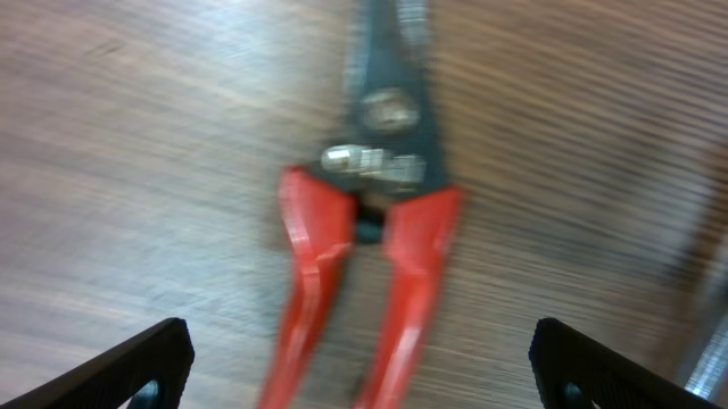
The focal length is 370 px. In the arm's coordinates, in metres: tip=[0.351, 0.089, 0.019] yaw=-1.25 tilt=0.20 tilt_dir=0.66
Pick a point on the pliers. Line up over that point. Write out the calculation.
Pliers: at (382, 164)
Where the gripper would land: (368, 279)
Gap right in the picture ~ 0.004 m
Gap up in the picture ~ 0.042 m
Picture right, in the arm's axes = (cos(yaw), sin(yaw)) = (cos(-1.25), sin(-1.25)) = (0.315, -0.949)
Picture up, in the arm's axes = (-sin(yaw), cos(yaw)) = (0.949, 0.315)
Move = gap right * picture right + gap up * picture up = 0.004 * (0.315, -0.949) + 0.042 * (0.949, 0.315) = (0.041, 0.009) m
New position = tip + move = (0.351, 0.089) + (0.041, 0.009) = (0.392, 0.098) m
Length of the move = sqrt(0.041**2 + 0.009**2) = 0.042 m
Lined up before moving (within 0.02 m)? 0.042 >= 0.02, so no
